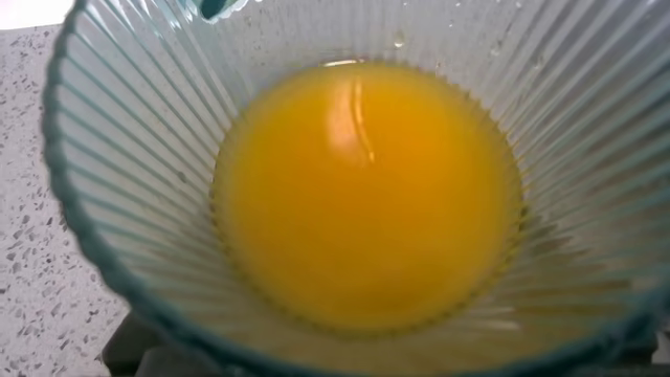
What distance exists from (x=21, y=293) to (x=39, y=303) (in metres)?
0.010

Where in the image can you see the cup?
[125, 157]

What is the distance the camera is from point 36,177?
0.543ft

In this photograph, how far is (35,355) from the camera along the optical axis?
0.132 metres

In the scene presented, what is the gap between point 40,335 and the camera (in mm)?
135

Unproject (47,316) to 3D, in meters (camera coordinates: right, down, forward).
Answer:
(-0.115, 0.053, 0.138)

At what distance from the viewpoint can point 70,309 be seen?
0.138 m

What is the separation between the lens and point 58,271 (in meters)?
0.145

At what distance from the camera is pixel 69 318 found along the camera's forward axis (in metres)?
0.137

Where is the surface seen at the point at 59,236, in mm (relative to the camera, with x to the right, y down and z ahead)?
(-122, 22, 152)

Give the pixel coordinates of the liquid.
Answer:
(365,199)

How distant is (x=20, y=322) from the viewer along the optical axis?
0.452 feet

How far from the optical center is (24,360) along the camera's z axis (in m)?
0.131

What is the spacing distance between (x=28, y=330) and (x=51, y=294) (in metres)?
0.015
